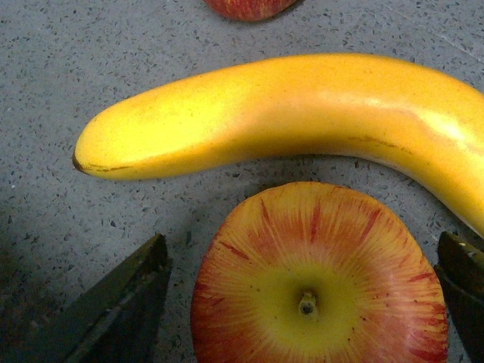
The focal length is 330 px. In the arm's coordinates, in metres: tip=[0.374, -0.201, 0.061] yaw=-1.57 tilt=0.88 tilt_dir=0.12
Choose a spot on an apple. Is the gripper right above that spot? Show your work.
Apple: at (315, 275)
Spot straight below the gripper: (295, 237)
Gap right in the image ≈ 0.005 m
Gap up in the image ≈ -0.012 m
Image right, in the arm's axes = (cos(yaw), sin(yaw)) = (cos(-1.57), sin(-1.57)) = (0.001, -1.000)
Image up, in the arm's axes = (-sin(yaw), cos(yaw)) = (1.000, 0.001)
Move = gap right × image right + gap up × image up = 0.005 × (0.001, -1.000) + (-0.012) × (1.000, 0.001) = (-0.012, -0.005) m
Target = tip + move = (0.374, -0.201) + (-0.012, -0.005) = (0.362, -0.206) m
Length of the move = √((-0.012)² + (-0.005)²) = 0.013 m
Lined up (within 0.02 m)? 0.013 < 0.02, so yes
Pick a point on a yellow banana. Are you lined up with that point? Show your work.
Yellow banana: at (396, 113)
Spot straight below the gripper: (295, 237)
Gap right in the image ≈ 0.035 m
Gap up in the image ≈ 0.043 m
Image right, in the arm's axes = (cos(yaw), sin(yaw)) = (cos(-1.57), sin(-1.57)) = (0.001, -1.000)
Image up, in the arm's axes = (-sin(yaw), cos(yaw)) = (1.000, 0.001)
Move = gap right × image right + gap up × image up = 0.035 × (0.001, -1.000) + 0.043 × (1.000, 0.001) = (0.043, -0.035) m
Target = tip + move = (0.374, -0.201) + (0.043, -0.035) = (0.417, -0.236) m
Length of the move = √(0.043² + (-0.035)²) = 0.055 m
Lined up (within 0.02 m)? 0.055 ≥ 0.02, so no
